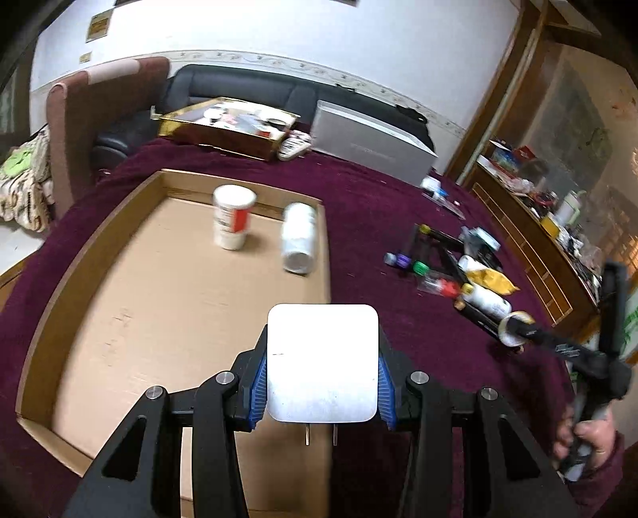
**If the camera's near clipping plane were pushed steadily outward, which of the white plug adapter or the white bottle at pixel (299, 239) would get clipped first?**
the white plug adapter

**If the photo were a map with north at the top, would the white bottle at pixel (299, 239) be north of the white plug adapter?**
yes

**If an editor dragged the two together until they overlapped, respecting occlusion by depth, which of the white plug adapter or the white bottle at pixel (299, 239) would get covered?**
the white bottle

